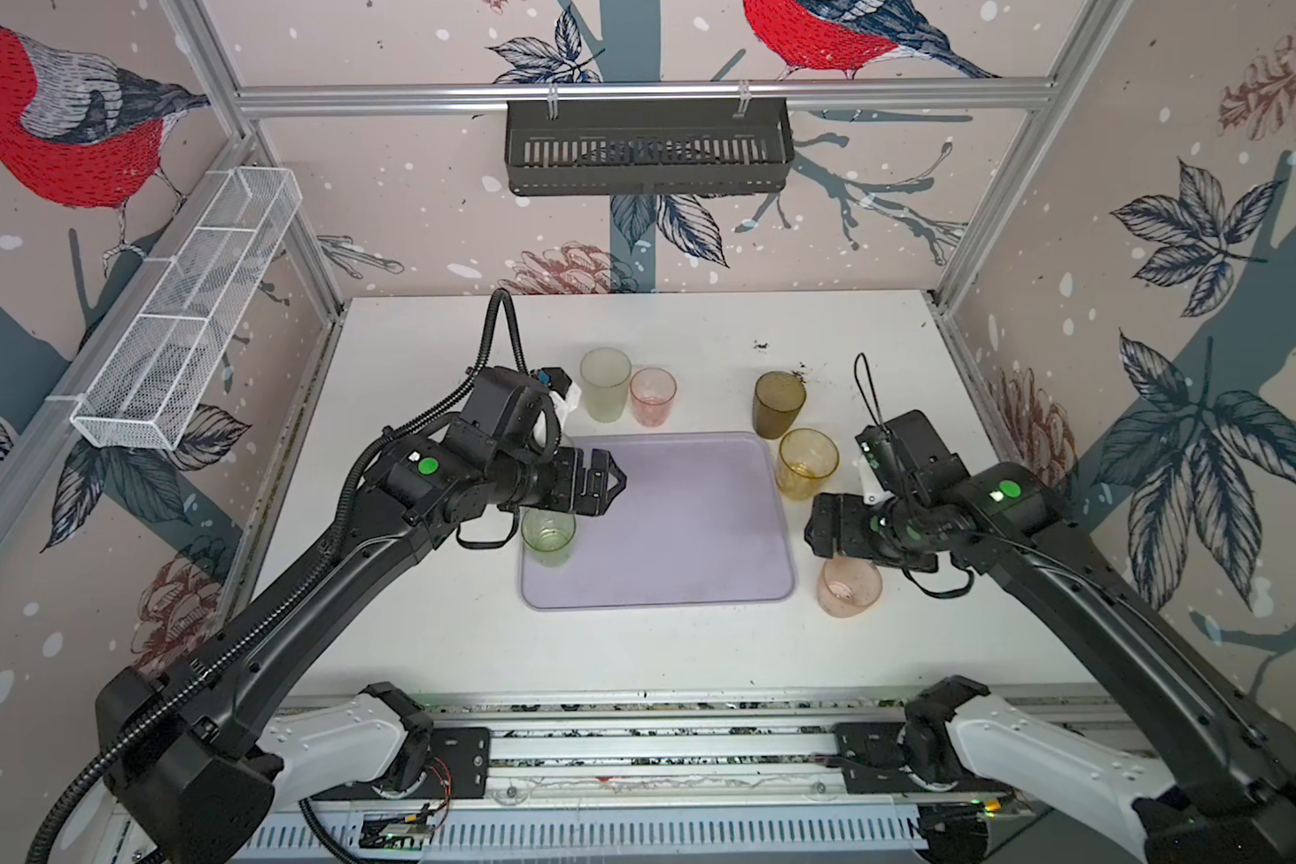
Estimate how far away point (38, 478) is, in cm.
59.4
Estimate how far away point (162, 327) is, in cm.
76.4
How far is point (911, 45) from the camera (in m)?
0.916
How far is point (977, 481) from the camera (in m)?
0.526
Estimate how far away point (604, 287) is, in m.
1.256
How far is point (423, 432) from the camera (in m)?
0.567
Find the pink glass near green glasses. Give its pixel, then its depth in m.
(652, 390), 1.057 m
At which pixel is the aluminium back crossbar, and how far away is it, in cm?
(520, 97), 93.8 cm
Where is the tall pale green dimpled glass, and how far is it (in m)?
(604, 372), 0.986 m
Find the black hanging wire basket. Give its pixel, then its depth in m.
(554, 148), 0.952 m
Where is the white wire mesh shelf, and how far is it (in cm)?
(135, 400), 70.3 cm
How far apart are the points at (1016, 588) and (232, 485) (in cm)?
100.6
